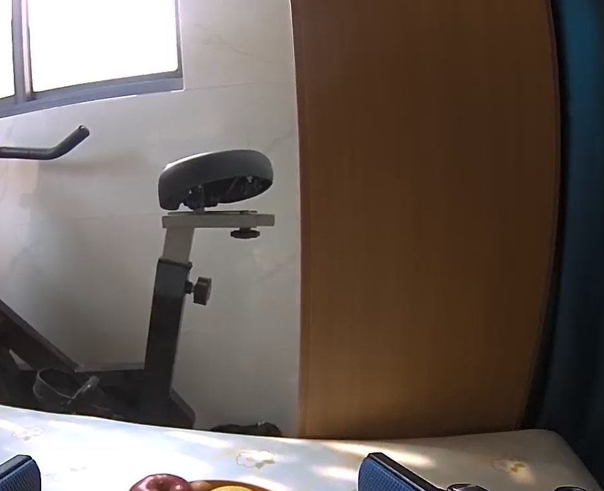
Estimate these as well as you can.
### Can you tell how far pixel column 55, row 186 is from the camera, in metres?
1.152 metres

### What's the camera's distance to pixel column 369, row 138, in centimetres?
54.3 centimetres

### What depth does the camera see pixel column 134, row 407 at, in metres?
0.967 metres

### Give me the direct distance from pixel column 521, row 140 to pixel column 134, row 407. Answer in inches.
35.3 inches

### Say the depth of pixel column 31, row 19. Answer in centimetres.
118.6 centimetres

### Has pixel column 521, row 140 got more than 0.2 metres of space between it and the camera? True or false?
true

